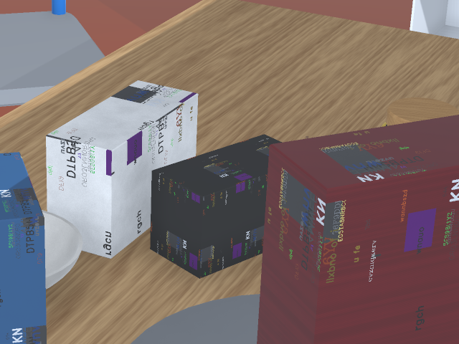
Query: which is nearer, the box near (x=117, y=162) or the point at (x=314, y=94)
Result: The box near (x=117, y=162)
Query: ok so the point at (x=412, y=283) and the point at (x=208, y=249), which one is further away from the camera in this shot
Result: The point at (x=208, y=249)
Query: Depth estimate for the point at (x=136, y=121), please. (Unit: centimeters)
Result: 107.6 cm
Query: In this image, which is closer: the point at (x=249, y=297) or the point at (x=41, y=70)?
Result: The point at (x=249, y=297)
